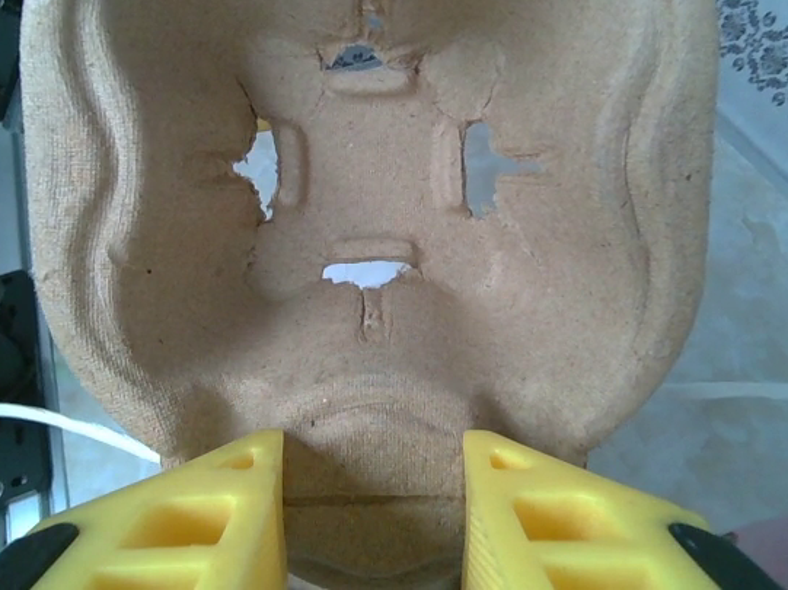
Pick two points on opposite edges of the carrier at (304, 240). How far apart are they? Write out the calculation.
Physical span ≈ 10.3 cm
Opposite edges: (32, 240), (707, 240)
Span in the image = 707 - 32 = 675 px
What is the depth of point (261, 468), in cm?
7.7
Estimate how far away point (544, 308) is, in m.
0.10
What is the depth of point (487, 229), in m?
0.12
